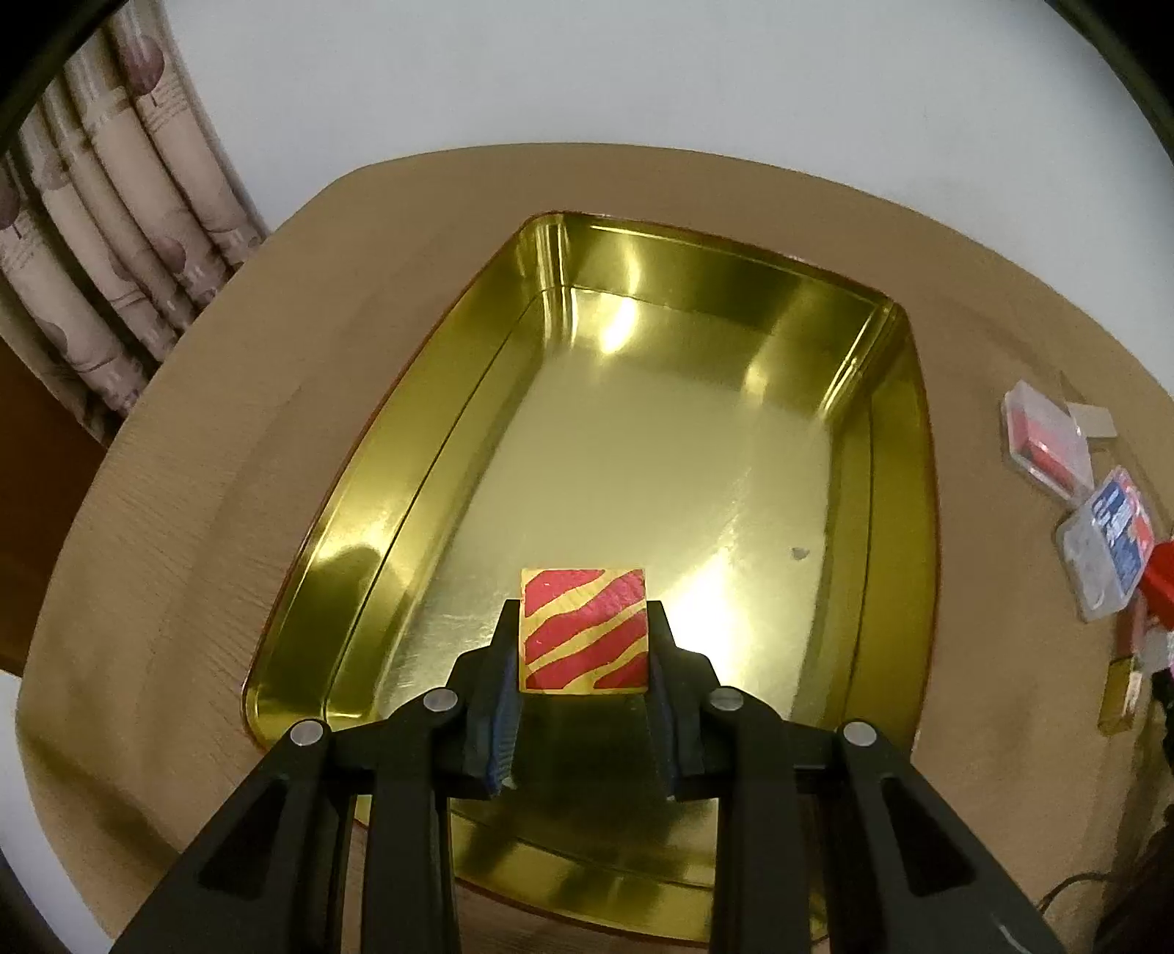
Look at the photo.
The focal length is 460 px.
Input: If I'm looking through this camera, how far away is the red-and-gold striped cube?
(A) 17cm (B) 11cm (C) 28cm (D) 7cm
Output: B
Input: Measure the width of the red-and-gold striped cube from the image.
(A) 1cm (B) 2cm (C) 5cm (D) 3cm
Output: D
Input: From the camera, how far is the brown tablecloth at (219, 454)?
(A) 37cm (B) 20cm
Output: B
